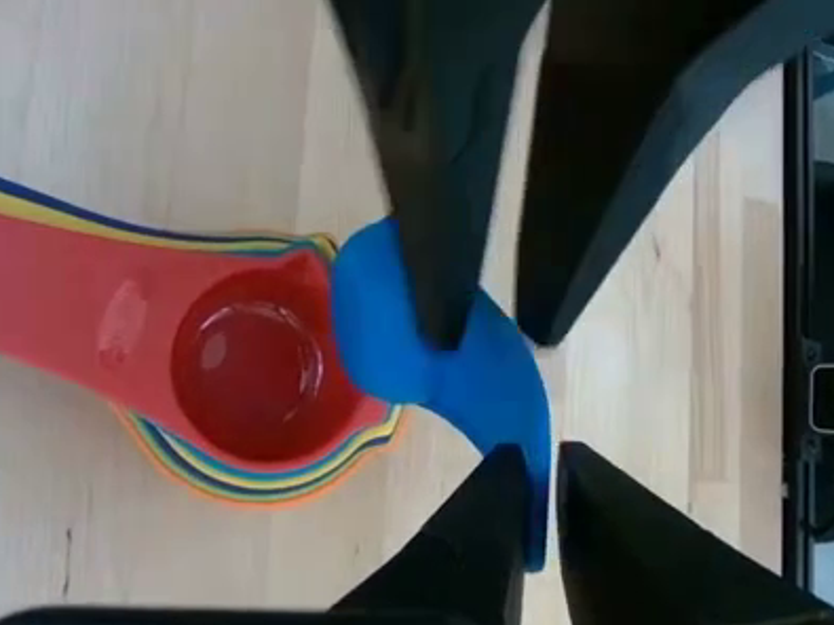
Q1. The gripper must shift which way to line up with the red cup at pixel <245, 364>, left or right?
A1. left

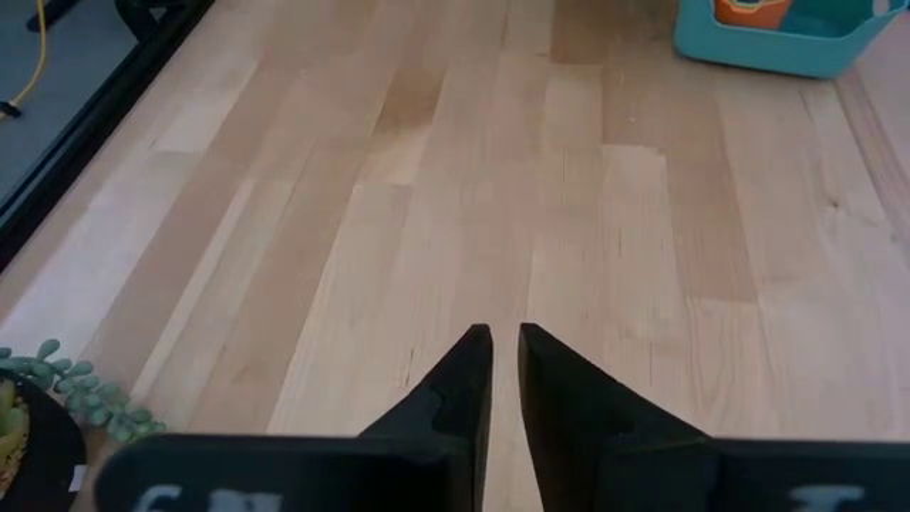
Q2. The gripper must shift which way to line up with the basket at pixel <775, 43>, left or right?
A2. right

